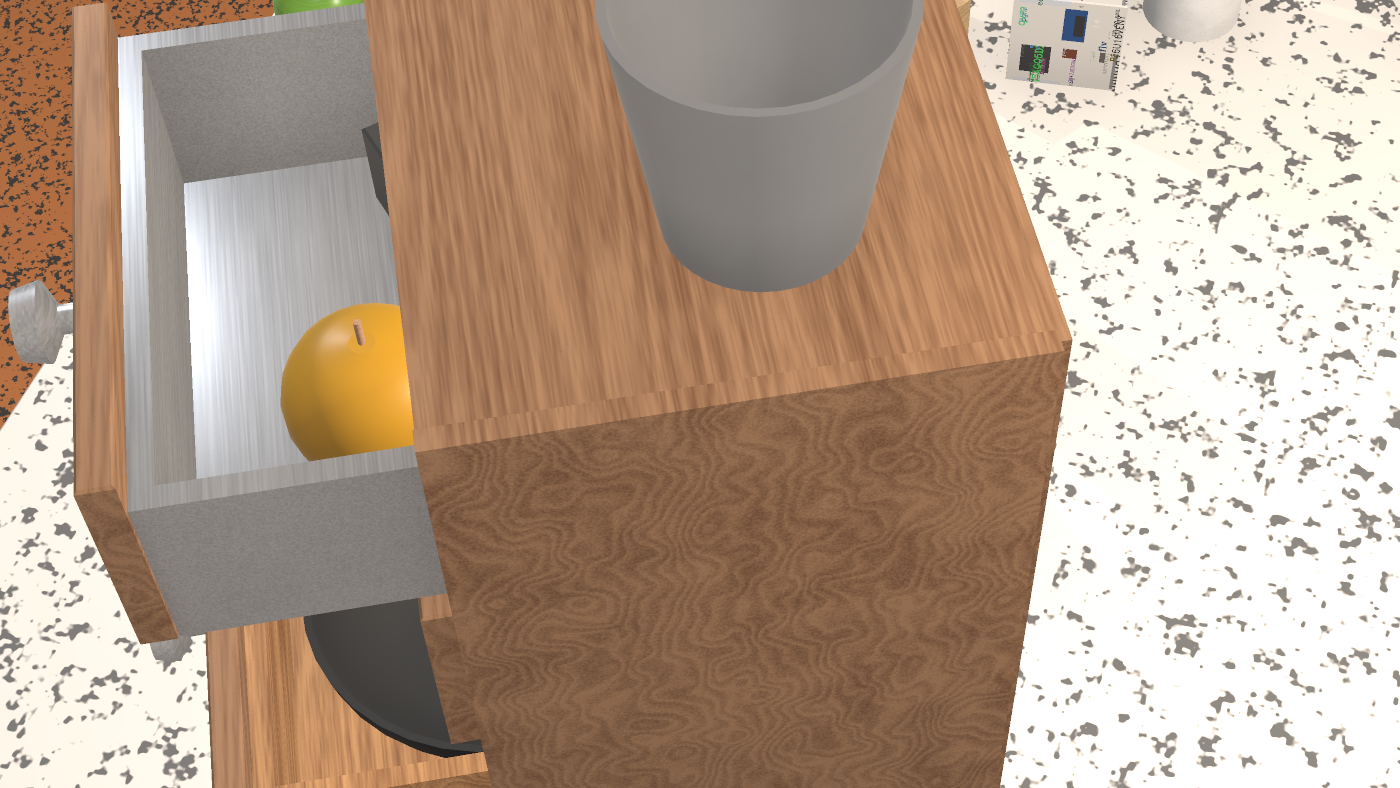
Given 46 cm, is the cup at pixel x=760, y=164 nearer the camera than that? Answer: no
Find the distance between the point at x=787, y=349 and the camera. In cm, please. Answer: 65 cm
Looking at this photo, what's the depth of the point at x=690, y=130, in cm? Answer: 60 cm
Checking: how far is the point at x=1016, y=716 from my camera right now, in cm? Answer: 113 cm
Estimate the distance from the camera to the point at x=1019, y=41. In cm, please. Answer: 137 cm
